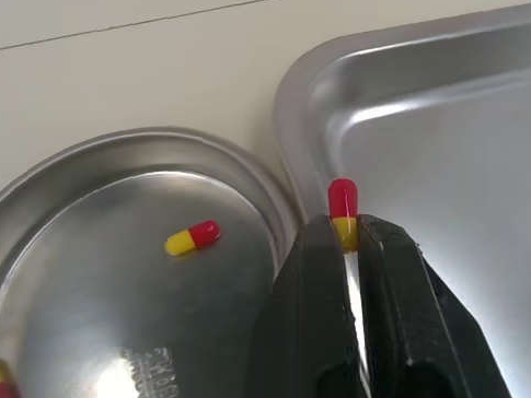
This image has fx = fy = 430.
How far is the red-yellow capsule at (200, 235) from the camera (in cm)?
16.1
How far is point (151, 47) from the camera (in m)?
0.218
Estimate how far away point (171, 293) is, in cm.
15.9
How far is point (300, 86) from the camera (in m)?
0.178
